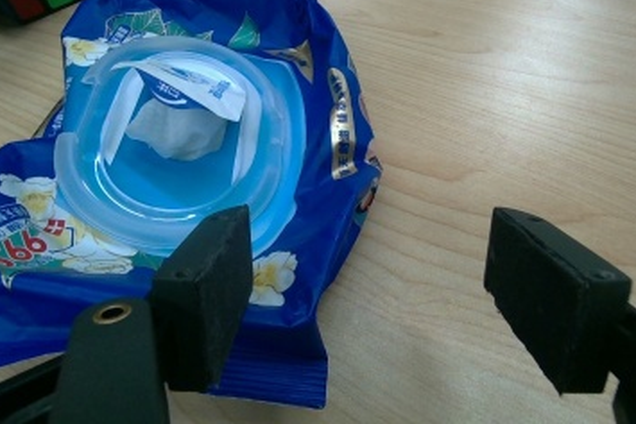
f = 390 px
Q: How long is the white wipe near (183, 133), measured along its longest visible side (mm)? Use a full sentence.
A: The maximum extent of the white wipe near (183, 133) is roughly 33 millimetres.
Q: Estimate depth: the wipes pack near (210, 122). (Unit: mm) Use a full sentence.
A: In camera coordinates, the wipes pack near (210, 122) has a depth of 147 millimetres.
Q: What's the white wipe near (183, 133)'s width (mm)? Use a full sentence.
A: The real width of the white wipe near (183, 133) is roughly 19 millimetres.
